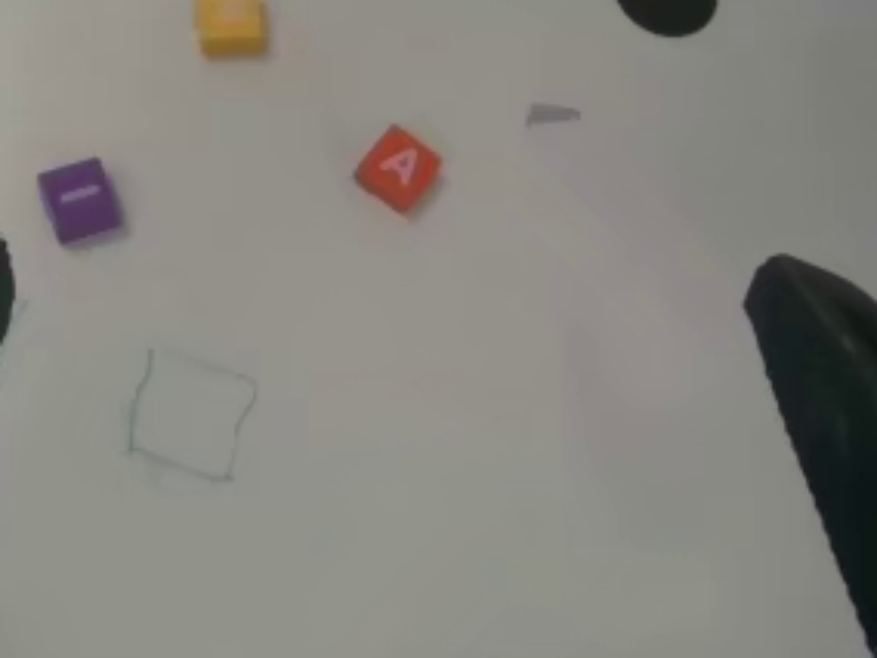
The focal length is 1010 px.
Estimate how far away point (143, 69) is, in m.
0.48
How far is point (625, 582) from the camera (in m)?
0.45
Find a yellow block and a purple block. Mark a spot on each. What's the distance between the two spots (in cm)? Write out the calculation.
Yellow block: at (230, 7), depth ≈ 47.9 cm
Purple block: at (78, 193), depth ≈ 44.6 cm
Offset in the image plane ≈ 11.3 cm
Depth offset = 47.9 - 44.6 = 3.3 cm
Straight-line distance = sqrt(offset in the image plane^2 + depth offset^2) = sqrt(11.3^2 + 3.3^2) = 11.8 cm
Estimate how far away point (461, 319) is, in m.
0.47
